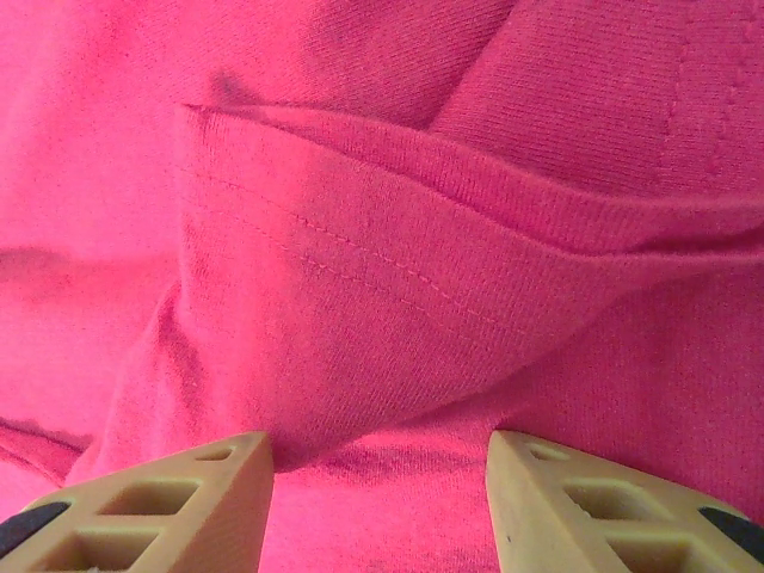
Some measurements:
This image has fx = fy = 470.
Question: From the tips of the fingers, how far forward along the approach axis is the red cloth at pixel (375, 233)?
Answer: Approx. 0.9 centimetres.

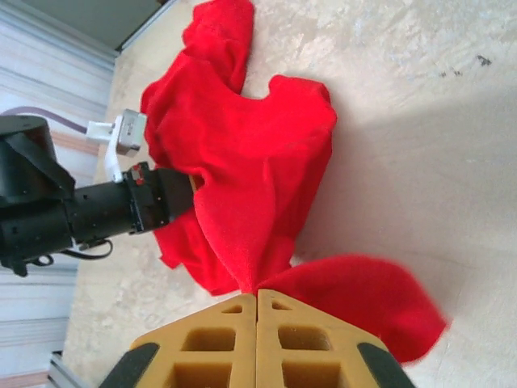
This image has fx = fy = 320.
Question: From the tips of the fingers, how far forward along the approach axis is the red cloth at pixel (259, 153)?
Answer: Approx. 23.4 centimetres.

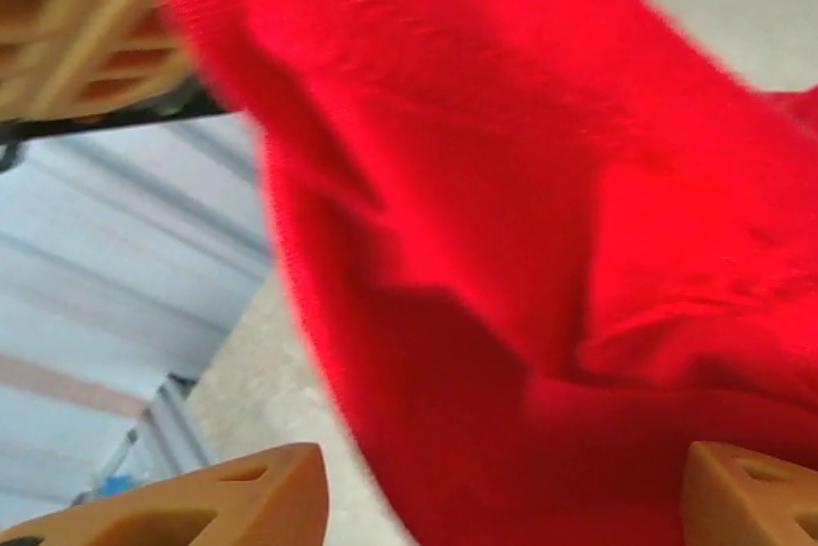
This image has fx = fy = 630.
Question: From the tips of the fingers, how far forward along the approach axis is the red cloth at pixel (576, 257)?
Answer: Approx. 0.9 centimetres.

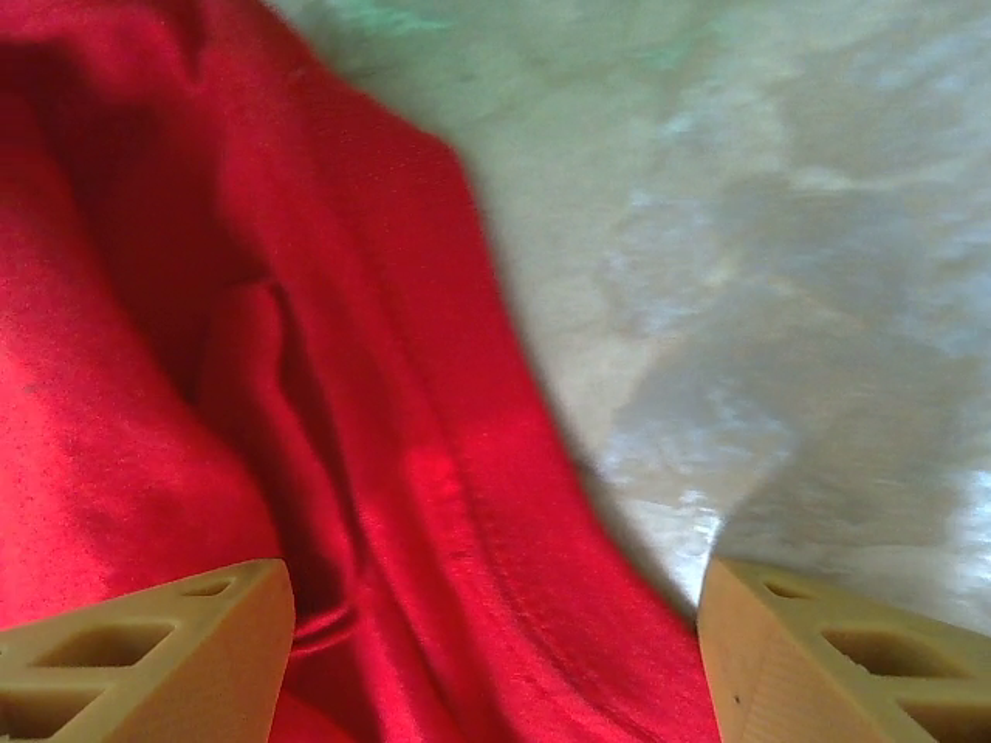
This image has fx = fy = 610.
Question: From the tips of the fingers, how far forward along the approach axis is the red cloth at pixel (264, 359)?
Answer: Approx. 3.0 centimetres.

